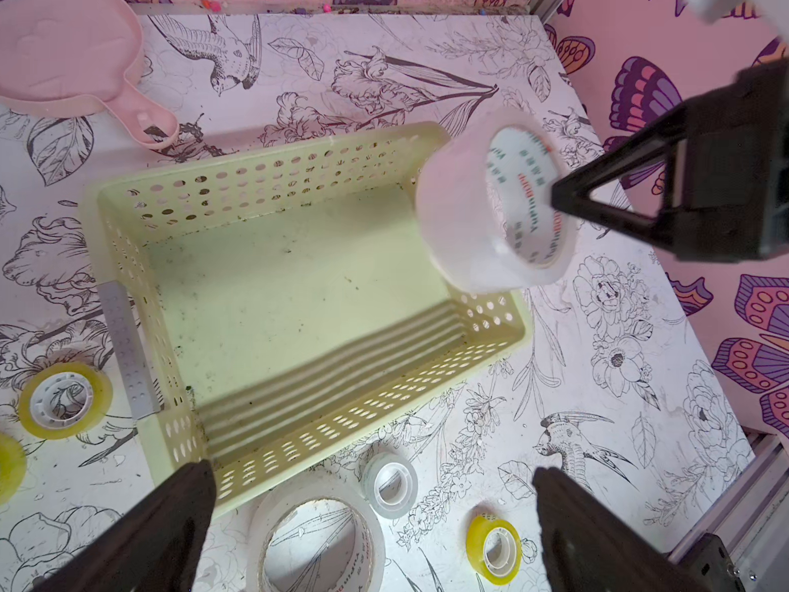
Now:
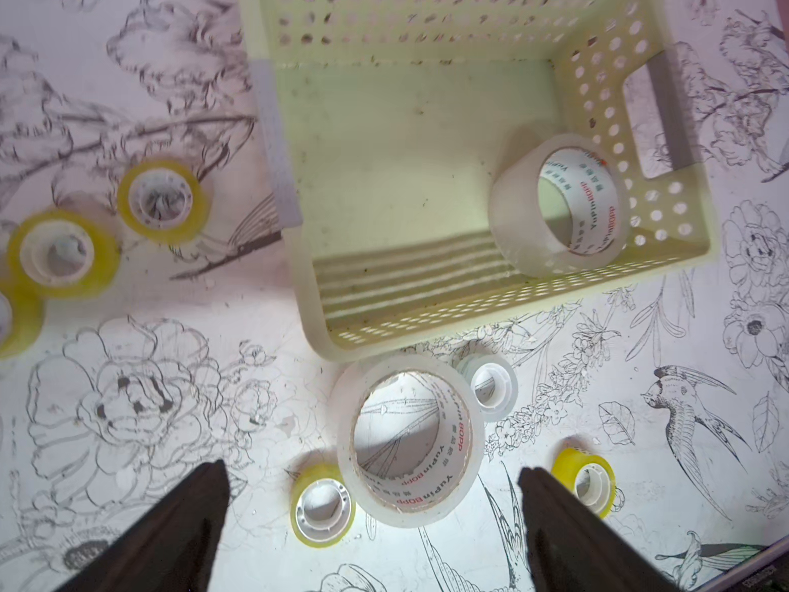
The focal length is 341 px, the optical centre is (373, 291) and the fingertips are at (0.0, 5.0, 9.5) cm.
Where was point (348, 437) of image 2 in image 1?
[255, 582]
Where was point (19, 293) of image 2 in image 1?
out of view
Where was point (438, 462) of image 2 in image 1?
[354, 571]
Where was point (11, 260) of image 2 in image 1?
out of view
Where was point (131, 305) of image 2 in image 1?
[41, 503]
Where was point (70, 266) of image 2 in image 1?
out of view
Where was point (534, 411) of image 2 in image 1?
[441, 491]
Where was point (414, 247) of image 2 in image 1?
[296, 370]
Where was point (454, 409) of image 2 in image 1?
[359, 519]
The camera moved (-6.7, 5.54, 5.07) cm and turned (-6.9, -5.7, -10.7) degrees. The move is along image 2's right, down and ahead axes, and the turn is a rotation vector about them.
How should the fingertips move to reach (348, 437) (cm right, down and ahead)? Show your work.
Match in image 1: (255, 582)
Lens distortion: small
Without the rotation = (255, 582) rotated by (6.9, 5.7, 10.7) degrees = (258, 489)
Parallax in x = 258 − 348 = -90 px
Pixels from centre = 258 − 373 = -115 px
Depth = (focal length × move right − pixels from centre × move ahead) ÷ parallax = (341 × (-6.7) − (-115) × 5.07) ÷ (-90) = (-2284.7 − (-583.05)) ÷ (-90) = -1701.65 ÷ (-90) = 18.9 cm
Right of the camera ≈ -1.4 cm
Down from the camera ≈ 7.6 cm
Offset = (right, down, depth) − fingertips = (-1.4, 7.6, 18.9) − (0.0, 5.0, 9.5) = (-1.4, 2.6, 9.4) cm
Is that point where the fingertips would close? no
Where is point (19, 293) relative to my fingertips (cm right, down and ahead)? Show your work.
Match in image 1: out of view, so can't triangulate
Estimated depth ≈ 19.3 cm
Right of the camera = (x − centre x) × depth ÷ focal length = (19 − 373) × 19.3 ÷ 341 = -20.0 cm
Down from the camera = (y − centre y) × depth ÷ focal length = (293 − 291) × 19.3 ÷ 341 = 0.1 cm
Offset = (right, down, depth) − fingertips = (-20.0, 0.1, 19.3) − (0.0, 5.0, 9.5) = (-20.0, -4.9, 9.8) cm
Is that point where the fingertips would close? no
